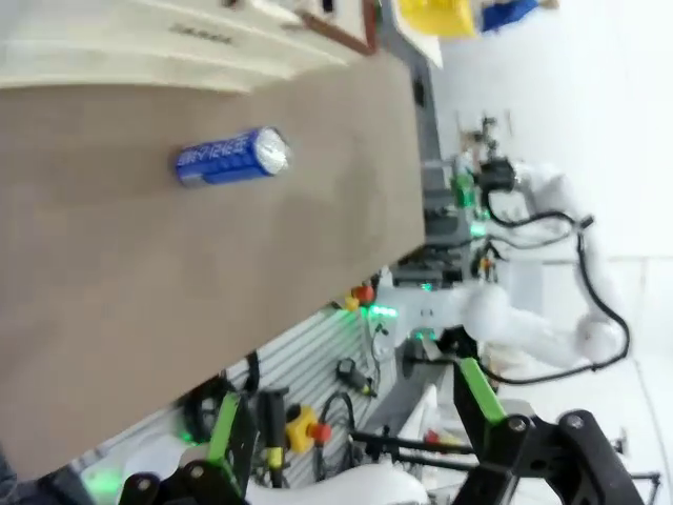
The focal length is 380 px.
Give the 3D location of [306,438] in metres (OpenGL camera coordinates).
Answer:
(-0.084, -0.365, -0.781)

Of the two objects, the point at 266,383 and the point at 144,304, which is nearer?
the point at 144,304

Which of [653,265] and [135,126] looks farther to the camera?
[653,265]

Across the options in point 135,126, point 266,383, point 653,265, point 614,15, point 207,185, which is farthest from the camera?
point 653,265

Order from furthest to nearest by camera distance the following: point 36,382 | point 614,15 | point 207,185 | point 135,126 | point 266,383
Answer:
point 614,15 > point 266,383 > point 207,185 > point 135,126 > point 36,382

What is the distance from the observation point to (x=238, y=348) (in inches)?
19.58

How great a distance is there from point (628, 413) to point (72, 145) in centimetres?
448.8

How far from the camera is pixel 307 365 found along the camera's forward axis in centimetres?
88.4

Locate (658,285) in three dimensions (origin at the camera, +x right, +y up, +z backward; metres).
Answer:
(3.716, -0.154, -3.404)

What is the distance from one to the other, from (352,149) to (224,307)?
0.44 m

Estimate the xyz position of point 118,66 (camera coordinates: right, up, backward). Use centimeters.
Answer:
(-21.2, 19.3, -27.5)

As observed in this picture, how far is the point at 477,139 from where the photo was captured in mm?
2538

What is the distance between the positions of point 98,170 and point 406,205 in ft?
2.76

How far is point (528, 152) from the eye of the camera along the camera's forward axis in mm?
3870

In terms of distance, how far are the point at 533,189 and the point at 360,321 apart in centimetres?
60.6

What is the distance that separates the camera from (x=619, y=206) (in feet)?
11.38

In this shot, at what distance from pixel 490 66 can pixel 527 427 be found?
15.358ft

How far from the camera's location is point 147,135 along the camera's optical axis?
1.162ft

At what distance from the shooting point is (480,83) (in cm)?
389.3

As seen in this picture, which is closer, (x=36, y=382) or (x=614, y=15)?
(x=36, y=382)

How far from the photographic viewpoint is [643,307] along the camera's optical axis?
141.03 inches

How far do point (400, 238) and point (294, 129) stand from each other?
49.4 centimetres

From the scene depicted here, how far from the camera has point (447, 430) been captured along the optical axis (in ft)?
4.27
